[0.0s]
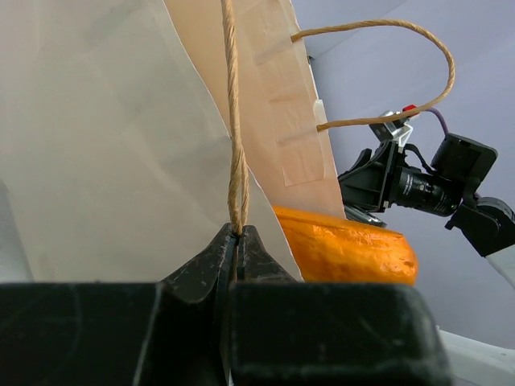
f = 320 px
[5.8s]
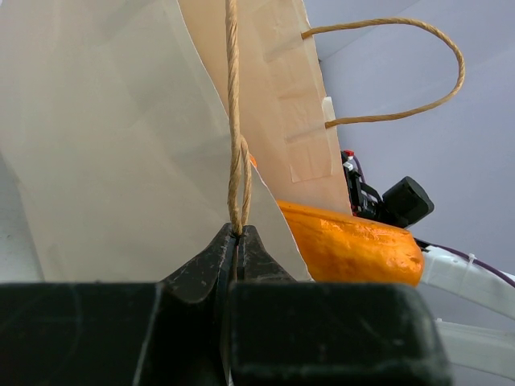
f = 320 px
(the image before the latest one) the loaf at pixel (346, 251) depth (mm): 170
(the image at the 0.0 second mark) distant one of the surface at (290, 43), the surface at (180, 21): surface at (180, 21)
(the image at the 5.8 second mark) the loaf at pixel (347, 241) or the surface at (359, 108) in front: loaf at pixel (347, 241)
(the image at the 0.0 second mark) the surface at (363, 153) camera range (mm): 514
